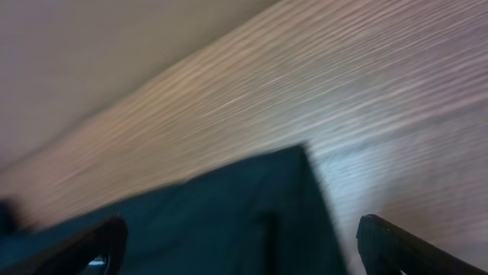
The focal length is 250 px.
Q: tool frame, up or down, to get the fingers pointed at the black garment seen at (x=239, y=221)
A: down
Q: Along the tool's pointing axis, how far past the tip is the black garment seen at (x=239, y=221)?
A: 10.6cm
